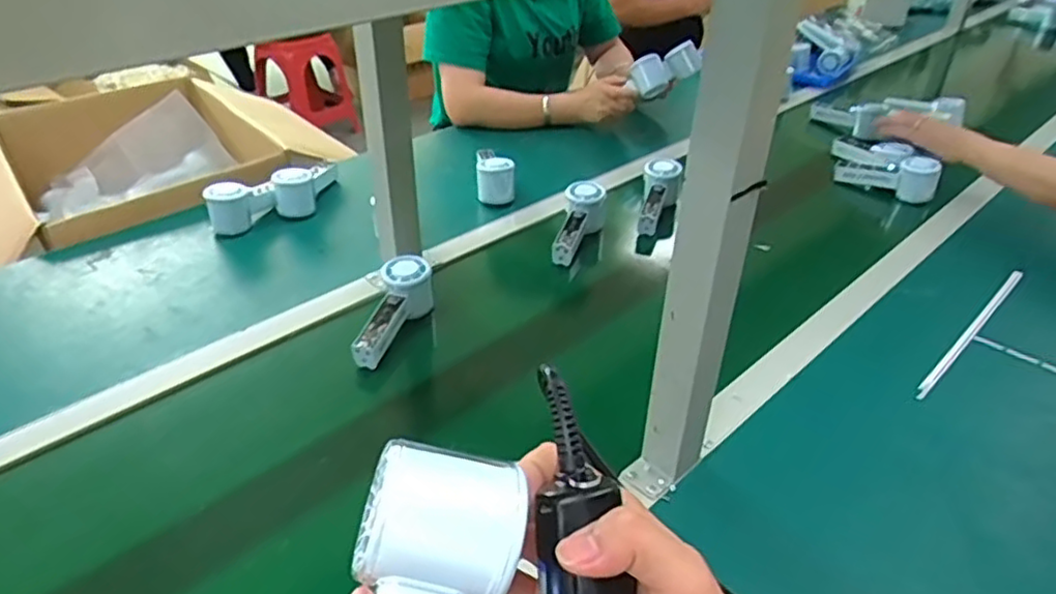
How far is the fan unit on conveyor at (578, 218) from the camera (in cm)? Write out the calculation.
Edges: (590, 180), (570, 266)
Actual size ≈ 12.6 cm
Size in pixels = √((590 − 570)² + (266 − 180)²) = 88 px
Focal length ≈ 700 px
Depth = focal length × actual size / size in pixels = 700 × 12.6 / 88 = 100.2 cm
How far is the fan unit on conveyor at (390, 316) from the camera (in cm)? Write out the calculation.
Edges: (415, 254), (373, 370)
Actual size ≈ 14.5 cm
Size in pixels = √((415 − 373)² + (370 − 254)²) = 123 px
Depth = focal length × actual size / size in pixels = 700 × 14.5 / 123 = 82.5 cm
